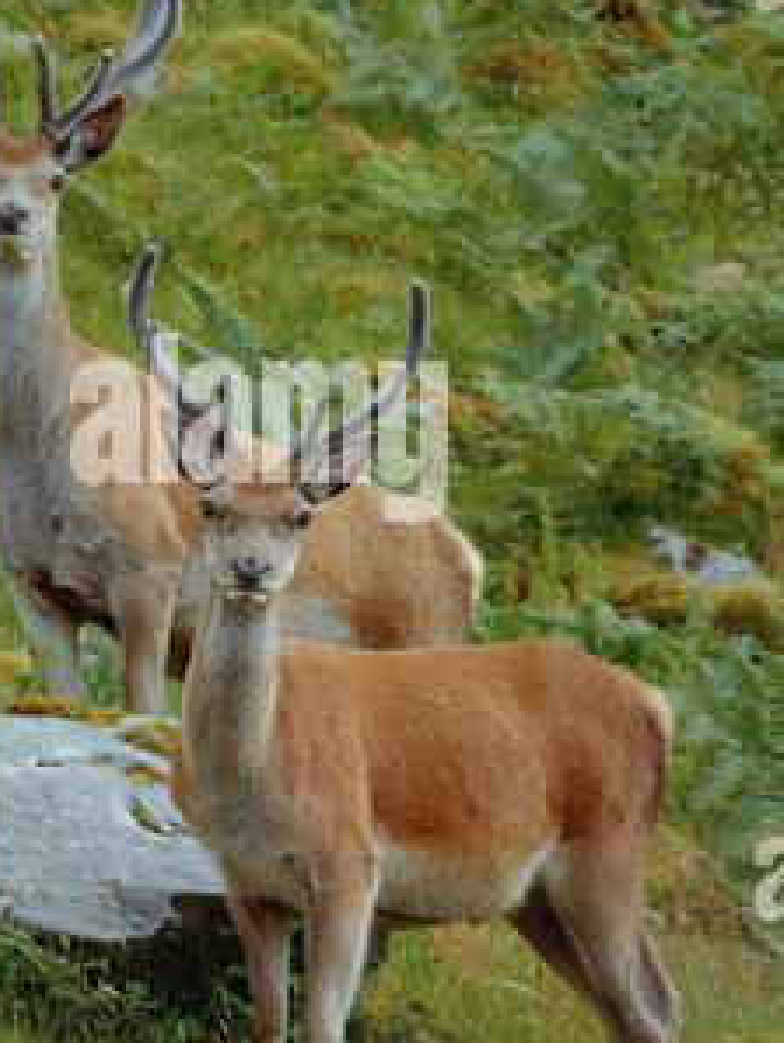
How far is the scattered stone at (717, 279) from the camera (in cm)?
1904.7
